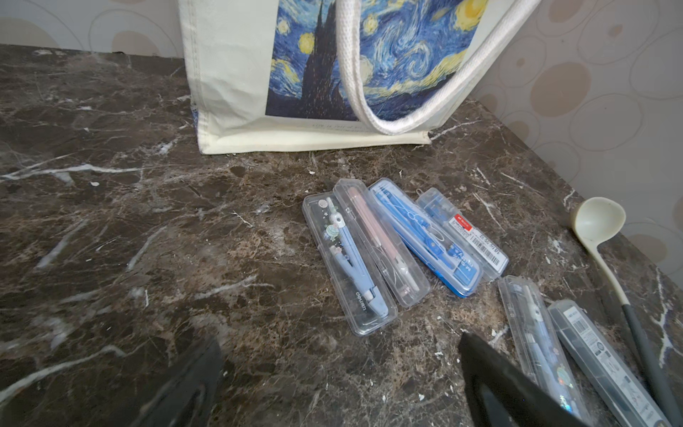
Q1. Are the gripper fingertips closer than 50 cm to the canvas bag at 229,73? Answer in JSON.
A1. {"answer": true}

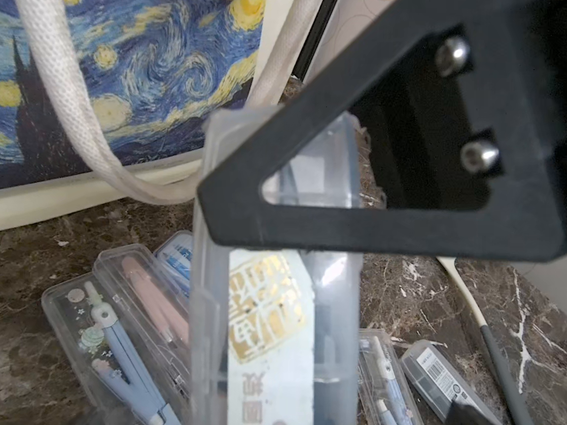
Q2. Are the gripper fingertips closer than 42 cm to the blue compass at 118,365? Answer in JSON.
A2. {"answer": true}

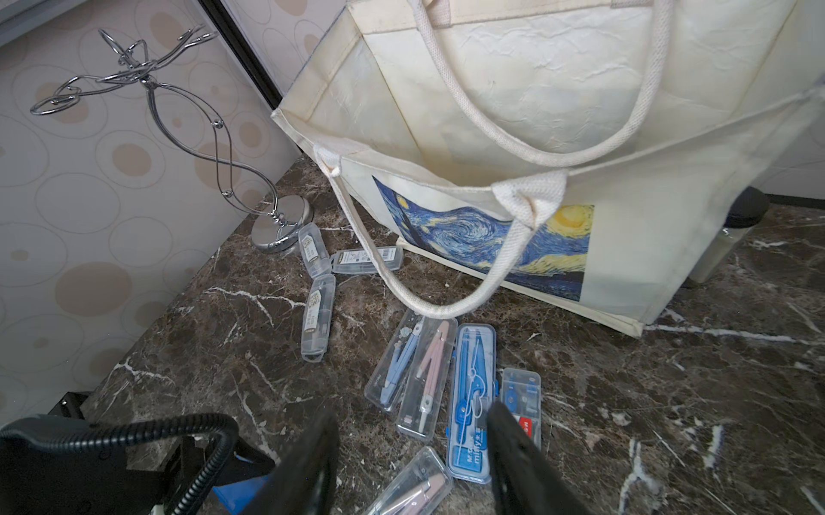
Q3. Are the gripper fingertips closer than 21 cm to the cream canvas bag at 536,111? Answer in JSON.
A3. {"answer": false}

